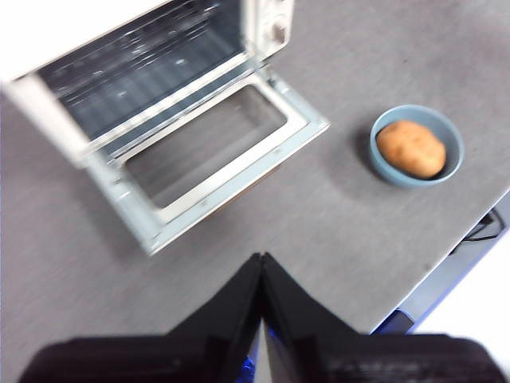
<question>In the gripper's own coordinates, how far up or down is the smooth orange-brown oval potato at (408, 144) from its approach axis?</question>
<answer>down by 3.7 cm</answer>
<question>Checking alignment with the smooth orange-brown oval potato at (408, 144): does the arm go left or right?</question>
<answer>right</answer>
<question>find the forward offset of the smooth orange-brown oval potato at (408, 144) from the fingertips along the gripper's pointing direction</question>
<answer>36.7 cm</answer>
